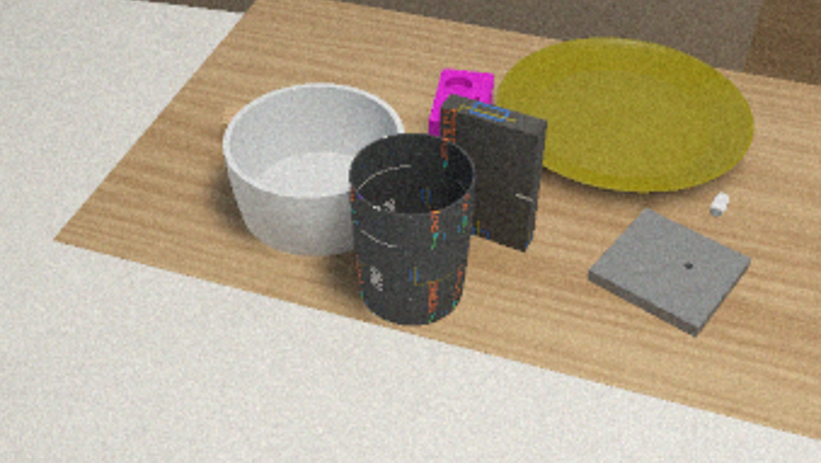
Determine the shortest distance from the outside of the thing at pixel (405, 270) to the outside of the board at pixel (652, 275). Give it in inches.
3.4
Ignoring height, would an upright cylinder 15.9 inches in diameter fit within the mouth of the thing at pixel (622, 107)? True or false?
False.
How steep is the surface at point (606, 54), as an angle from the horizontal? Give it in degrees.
24
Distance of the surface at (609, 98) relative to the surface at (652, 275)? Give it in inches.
8.4
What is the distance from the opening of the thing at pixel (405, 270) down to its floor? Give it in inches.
4.0
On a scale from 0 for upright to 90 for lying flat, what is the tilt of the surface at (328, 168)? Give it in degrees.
90
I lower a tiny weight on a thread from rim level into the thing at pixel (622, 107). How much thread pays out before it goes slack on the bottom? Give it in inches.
0.5
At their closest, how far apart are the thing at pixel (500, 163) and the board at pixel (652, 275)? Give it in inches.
1.9
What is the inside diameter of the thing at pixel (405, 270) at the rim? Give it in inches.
3.0
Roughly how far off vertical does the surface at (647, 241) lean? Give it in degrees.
90
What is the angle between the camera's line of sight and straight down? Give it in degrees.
46
